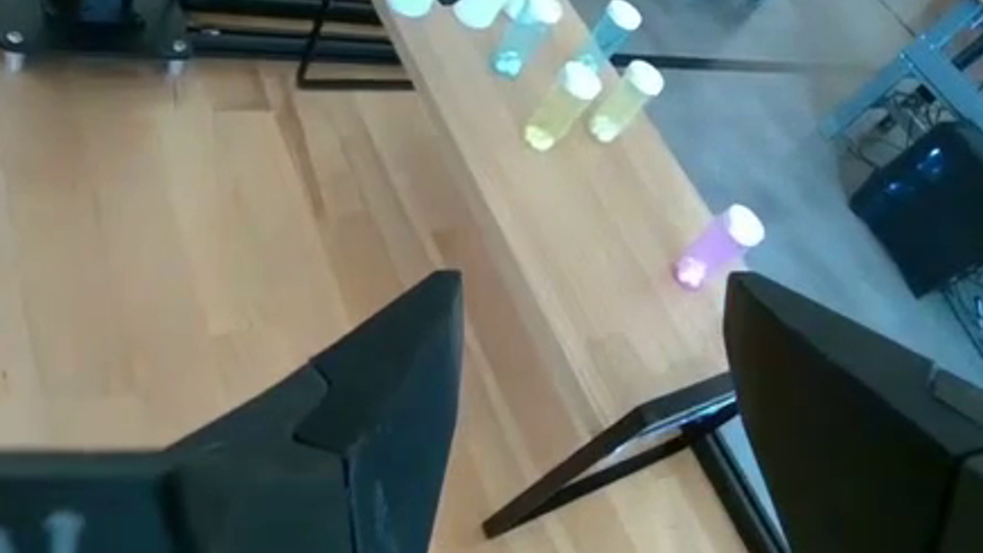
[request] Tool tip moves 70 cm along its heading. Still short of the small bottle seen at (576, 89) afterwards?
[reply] No
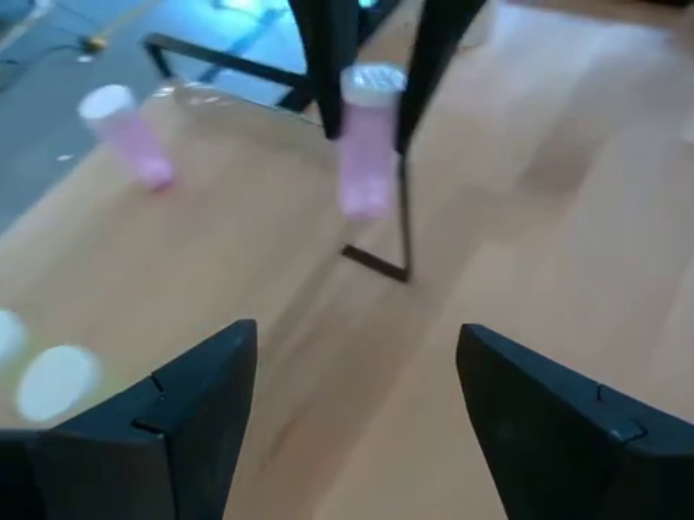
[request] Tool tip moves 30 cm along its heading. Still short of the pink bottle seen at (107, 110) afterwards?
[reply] No
